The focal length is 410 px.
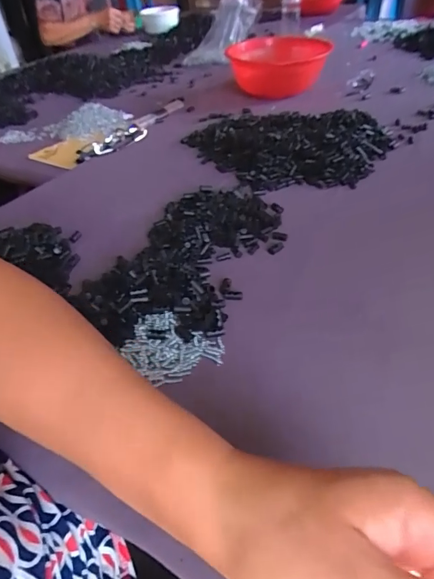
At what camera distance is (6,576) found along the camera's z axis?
23.2 centimetres

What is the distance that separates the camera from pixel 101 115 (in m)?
0.884

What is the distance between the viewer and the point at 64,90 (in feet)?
3.671

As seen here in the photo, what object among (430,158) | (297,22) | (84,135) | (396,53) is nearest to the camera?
(430,158)

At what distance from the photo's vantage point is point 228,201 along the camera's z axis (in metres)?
0.543

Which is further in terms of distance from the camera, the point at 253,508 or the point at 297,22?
the point at 297,22

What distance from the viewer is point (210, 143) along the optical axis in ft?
2.388

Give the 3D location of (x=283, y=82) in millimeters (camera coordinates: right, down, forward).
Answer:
(155, -484, 949)

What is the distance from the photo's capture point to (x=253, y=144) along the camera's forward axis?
2.203 feet

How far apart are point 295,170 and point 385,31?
1138mm

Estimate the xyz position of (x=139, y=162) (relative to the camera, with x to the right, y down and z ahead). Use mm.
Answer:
(-143, -232, 744)

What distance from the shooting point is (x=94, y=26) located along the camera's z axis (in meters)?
1.677

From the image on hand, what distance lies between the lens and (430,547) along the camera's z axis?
0.157m

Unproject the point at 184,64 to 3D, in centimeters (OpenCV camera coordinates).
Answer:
(-10.1, -69.8, 126.0)

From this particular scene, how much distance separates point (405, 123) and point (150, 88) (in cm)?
71.4

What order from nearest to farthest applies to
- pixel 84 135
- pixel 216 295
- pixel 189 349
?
pixel 189 349, pixel 216 295, pixel 84 135

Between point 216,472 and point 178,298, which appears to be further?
point 178,298

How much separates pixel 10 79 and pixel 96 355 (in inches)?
47.62

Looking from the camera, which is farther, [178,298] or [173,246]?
[173,246]

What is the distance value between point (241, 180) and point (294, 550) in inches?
21.63

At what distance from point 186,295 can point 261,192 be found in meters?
0.261

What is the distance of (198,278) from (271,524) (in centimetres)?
31.0

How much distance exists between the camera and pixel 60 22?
1655 mm
